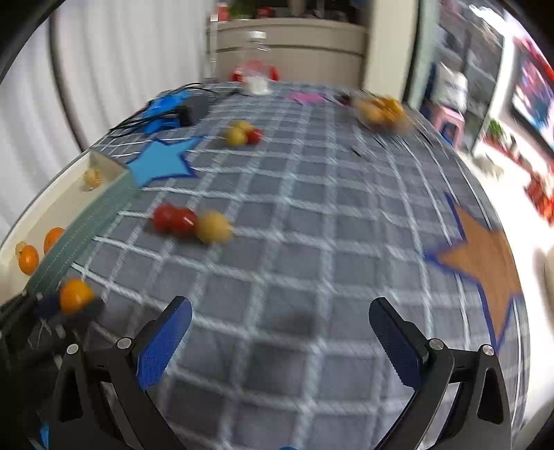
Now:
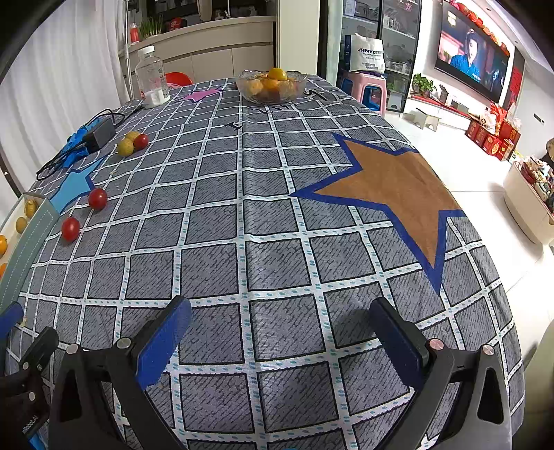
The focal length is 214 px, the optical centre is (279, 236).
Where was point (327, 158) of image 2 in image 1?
[443, 224]
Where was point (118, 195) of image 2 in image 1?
[229, 193]
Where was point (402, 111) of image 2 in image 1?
[470, 153]
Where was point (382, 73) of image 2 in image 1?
[461, 112]
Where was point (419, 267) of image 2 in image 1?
[489, 340]
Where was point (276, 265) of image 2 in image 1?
hidden
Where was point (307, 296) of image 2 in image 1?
hidden
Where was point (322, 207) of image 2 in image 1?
[441, 275]
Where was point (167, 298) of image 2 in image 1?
[311, 340]
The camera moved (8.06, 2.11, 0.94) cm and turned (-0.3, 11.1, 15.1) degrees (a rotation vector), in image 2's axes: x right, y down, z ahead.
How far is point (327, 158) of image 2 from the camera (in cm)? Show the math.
Match in image 1: (443, 224)
Lens distortion: too large to triangulate
Depth ≈ 19.9 cm
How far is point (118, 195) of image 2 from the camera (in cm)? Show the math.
Match in image 1: (229, 193)
Lens distortion: too large to triangulate
Depth ≈ 17.6 cm
